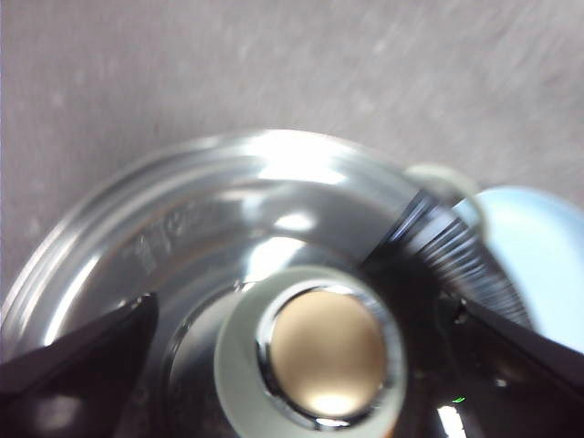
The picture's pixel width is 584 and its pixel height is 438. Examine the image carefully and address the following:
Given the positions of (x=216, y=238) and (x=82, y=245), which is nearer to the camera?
(x=82, y=245)

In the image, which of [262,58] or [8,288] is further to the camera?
[262,58]

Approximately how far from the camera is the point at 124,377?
11.0 centimetres

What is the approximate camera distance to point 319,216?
9.35 inches

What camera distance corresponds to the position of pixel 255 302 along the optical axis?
0.496 ft

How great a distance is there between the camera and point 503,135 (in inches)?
17.50

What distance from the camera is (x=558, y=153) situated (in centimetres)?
44.6

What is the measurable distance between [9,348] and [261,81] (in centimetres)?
32.7

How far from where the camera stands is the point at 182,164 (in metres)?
0.21

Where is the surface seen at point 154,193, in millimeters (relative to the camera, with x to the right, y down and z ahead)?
(-72, -13, 208)

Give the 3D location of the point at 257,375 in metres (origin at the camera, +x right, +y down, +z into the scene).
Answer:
(-0.014, 0.053, 0.142)

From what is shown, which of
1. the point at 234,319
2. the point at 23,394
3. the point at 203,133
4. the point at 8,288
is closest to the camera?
the point at 23,394

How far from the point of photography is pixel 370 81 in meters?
0.45

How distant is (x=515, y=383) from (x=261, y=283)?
9.5 cm

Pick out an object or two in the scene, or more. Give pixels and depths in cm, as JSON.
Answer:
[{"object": "knob", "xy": [315, 350], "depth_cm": 13.4}]

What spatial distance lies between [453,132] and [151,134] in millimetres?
301

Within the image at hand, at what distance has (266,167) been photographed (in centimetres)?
22.6
